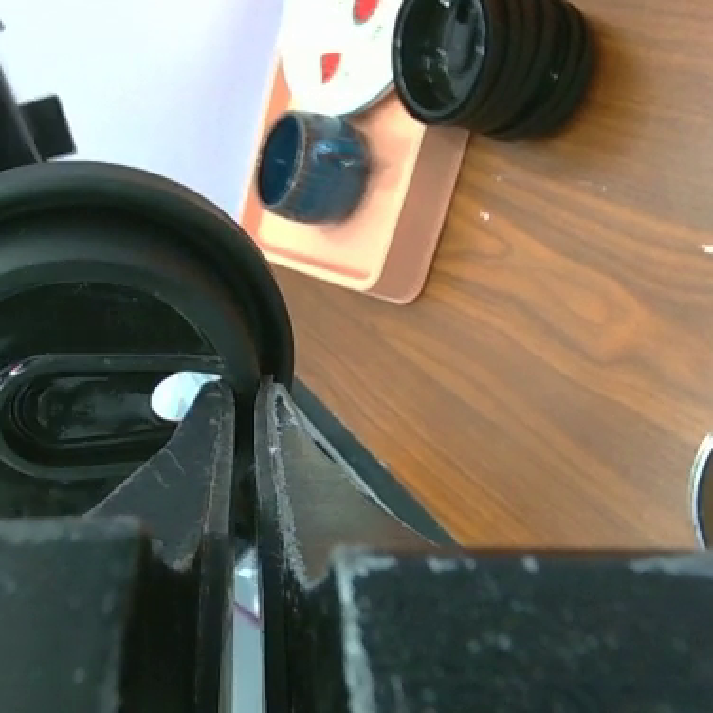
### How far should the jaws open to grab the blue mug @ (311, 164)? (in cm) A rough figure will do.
9cm

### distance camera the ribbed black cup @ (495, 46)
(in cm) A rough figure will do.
39cm

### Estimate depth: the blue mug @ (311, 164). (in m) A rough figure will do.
0.55m

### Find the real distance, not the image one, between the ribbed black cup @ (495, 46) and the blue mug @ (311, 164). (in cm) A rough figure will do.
18cm

